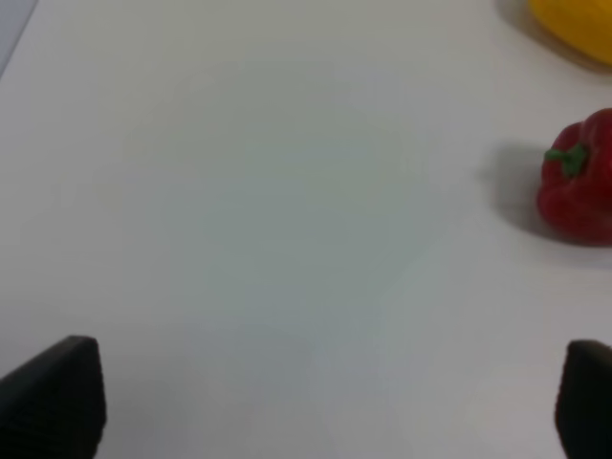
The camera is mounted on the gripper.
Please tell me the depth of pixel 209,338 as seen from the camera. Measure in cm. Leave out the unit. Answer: 32.7
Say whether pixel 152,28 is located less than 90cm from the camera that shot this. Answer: yep
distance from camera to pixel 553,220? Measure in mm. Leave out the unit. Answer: 377
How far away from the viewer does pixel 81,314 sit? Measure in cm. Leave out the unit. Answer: 32.2
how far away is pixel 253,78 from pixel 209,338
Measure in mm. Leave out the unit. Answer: 186
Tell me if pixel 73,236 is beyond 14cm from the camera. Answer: yep
